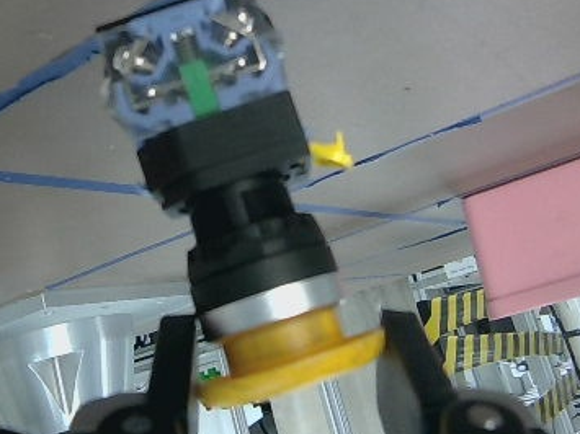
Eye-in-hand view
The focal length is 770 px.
The estimated depth of the spot at x=219, y=332 from the camera is 0.137 m.
Relative to the camera, the spot at x=17, y=208 sits at a depth of 0.329 m.
In camera coordinates, the spot at x=539, y=113 has a depth of 0.429 m.
